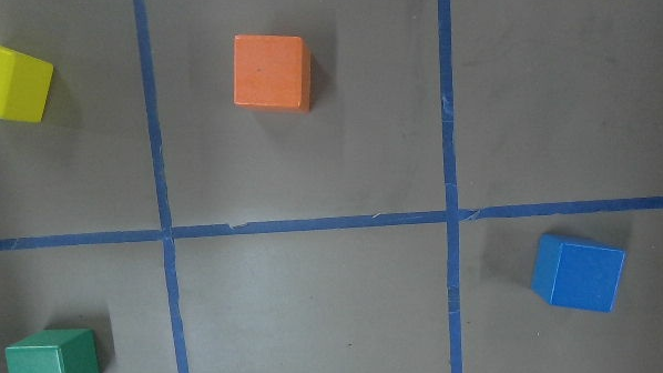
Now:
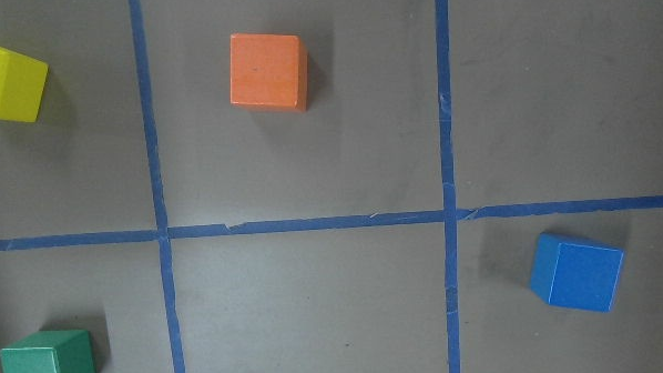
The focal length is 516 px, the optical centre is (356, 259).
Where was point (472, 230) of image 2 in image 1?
[474, 230]
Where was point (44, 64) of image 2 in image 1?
[50, 65]
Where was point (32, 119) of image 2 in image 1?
[37, 119]
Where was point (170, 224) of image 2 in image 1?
[173, 224]
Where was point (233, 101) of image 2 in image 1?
[236, 102]
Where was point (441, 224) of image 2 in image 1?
[444, 225]
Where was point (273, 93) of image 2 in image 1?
[276, 94]
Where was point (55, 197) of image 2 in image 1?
[60, 196]
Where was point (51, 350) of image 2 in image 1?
[55, 348]
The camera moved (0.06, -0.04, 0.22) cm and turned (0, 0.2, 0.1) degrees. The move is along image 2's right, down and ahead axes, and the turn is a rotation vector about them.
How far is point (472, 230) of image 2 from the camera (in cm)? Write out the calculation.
In image 1: (474, 230)
Lens distortion: small
With the camera's turn undone = (474, 230) rotated by (0, -0.2, -0.1) degrees = (472, 230)
Parallax in x = 472 - 472 = 0 px, too small to triangulate
Depth by eye ~ 43.3 cm
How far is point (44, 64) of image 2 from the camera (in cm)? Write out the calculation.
In image 1: (50, 65)
Lens distortion: small
With the camera's turn undone = (50, 65) rotated by (0, -0.2, -0.1) degrees = (47, 65)
Parallax in x = 47 - 44 = 3 px, too small to triangulate
Depth by eye ~ 41.3 cm
